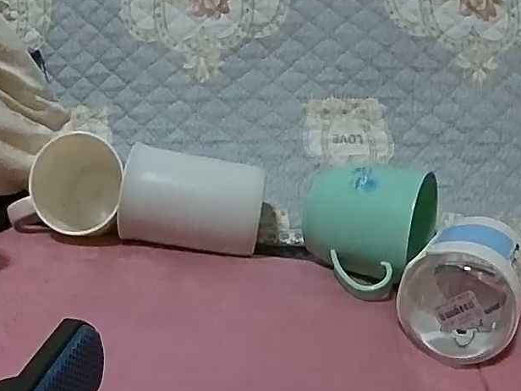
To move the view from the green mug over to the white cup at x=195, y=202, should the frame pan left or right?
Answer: Left.
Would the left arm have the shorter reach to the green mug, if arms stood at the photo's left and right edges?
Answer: No.
